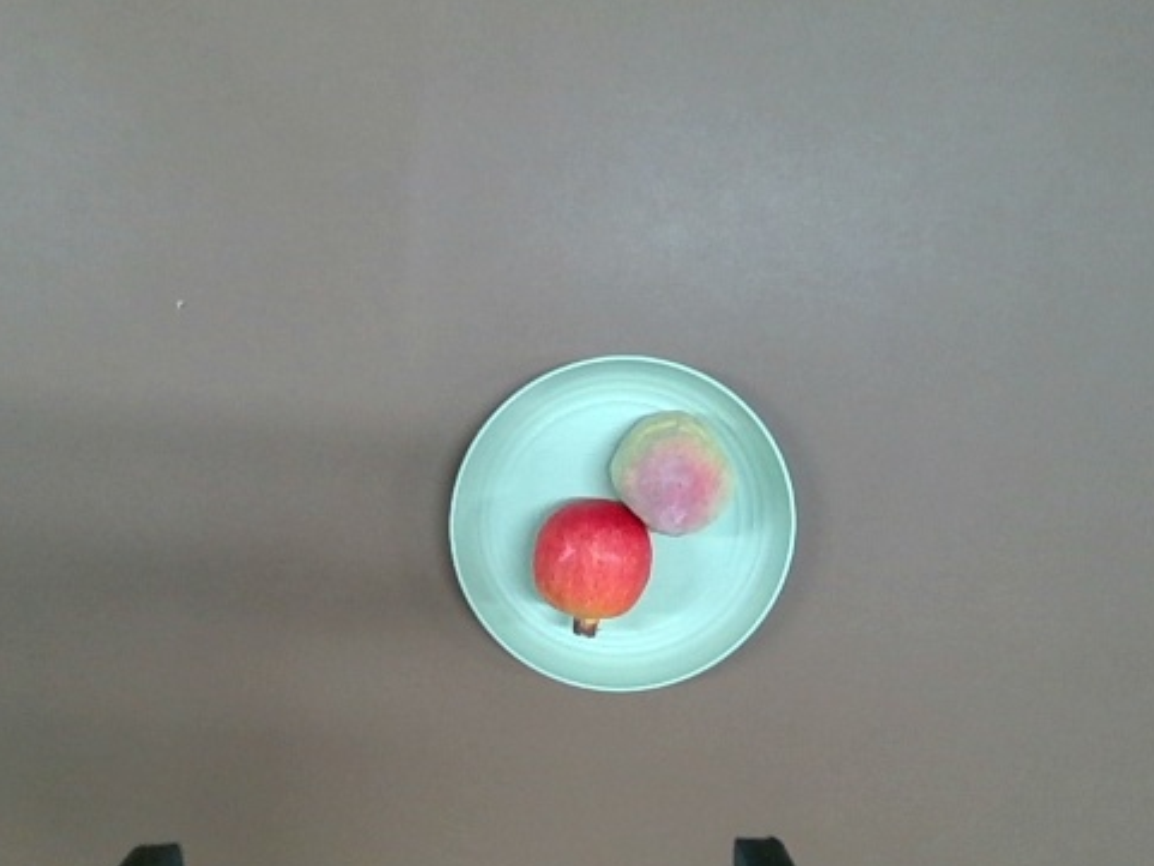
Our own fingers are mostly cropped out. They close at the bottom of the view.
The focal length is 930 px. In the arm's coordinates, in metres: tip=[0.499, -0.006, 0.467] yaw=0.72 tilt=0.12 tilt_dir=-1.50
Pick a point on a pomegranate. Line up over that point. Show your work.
Pomegranate: at (593, 557)
Spot straight below the gripper: (548, 462)
Offset right in the image: about 0.030 m
Offset up in the image: about -0.049 m
Image right, in the arm's axes = (cos(yaw), sin(yaw)) = (cos(0.72), sin(0.72)) = (0.752, 0.659)
Image up, in the arm's axes = (-sin(yaw), cos(yaw)) = (-0.659, 0.752)
Move = offset right * image right + offset up * image up = 0.030 * (0.752, 0.659) + (-0.049) * (-0.659, 0.752) = (0.055, -0.017) m
Target = tip + move = (0.499, -0.006) + (0.055, -0.017) = (0.554, -0.023) m
Distance to move = sqrt(0.055^2 + (-0.017)^2) = 0.058 m
Lined up already (within 0.02 m)? 0.058 >= 0.02, so no
